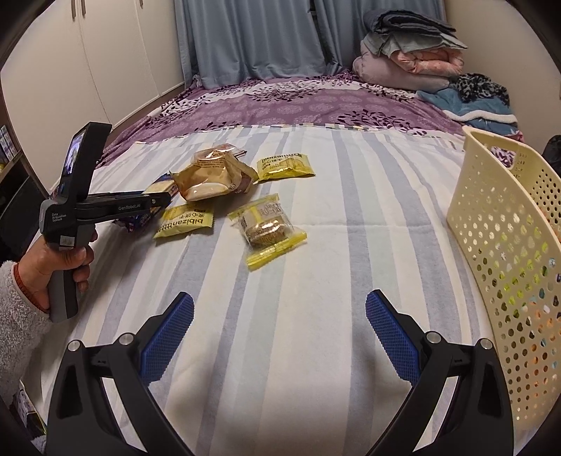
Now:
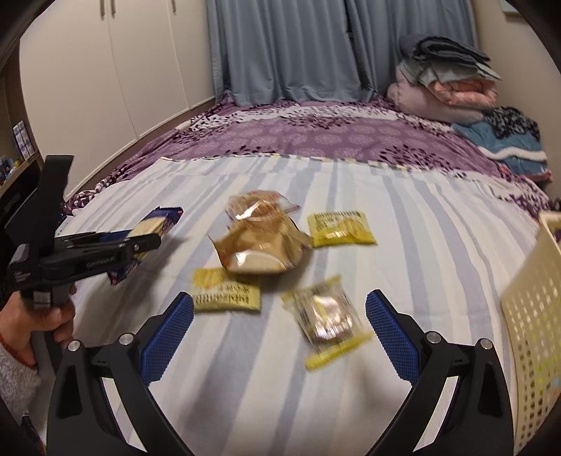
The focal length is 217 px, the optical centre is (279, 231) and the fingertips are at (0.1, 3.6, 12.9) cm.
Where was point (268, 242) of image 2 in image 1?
[217, 175]
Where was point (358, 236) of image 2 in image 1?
[297, 170]
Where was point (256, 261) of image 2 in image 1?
[207, 188]
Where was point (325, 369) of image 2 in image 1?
[265, 267]
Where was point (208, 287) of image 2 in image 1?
[172, 218]
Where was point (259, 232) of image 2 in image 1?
[210, 168]
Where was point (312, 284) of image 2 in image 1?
[252, 202]
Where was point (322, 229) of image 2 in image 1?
[266, 168]
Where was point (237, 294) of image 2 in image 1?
[194, 218]
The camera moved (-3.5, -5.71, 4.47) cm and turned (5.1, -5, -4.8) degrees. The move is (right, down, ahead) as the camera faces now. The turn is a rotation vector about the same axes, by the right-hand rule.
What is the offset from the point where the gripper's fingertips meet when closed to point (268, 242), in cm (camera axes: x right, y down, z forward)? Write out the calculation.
In image 1: (217, 175)
Lens distortion: too large to triangulate
Depth ≈ 19.1 cm
Right of the camera = (x − centre x) × depth / focal length = (268 − 279) × 19.1 / 217 = -1.0 cm
Down from the camera = (y − centre y) × depth / focal length = (242 − 231) × 19.1 / 217 = 1.0 cm
Offset = (right, down, depth) − fingertips = (-1.0, 1.0, 19.1) − (0.1, 3.6, 12.9) = (-1.1, -2.6, 6.2) cm
If I closed now, would that point be between the fingertips? no
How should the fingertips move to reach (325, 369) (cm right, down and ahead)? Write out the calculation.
In image 1: (265, 267)
Lens distortion: too large to triangulate
Depth ≈ 13.7 cm
Right of the camera ≈ 3.5 cm
Down from the camera ≈ 10.5 cm
Offset = (right, down, depth) − fingertips = (3.5, 10.5, 13.7) − (0.1, 3.6, 12.9) = (3.4, 6.9, 0.8) cm
If I closed now, would that point be between the fingertips? no
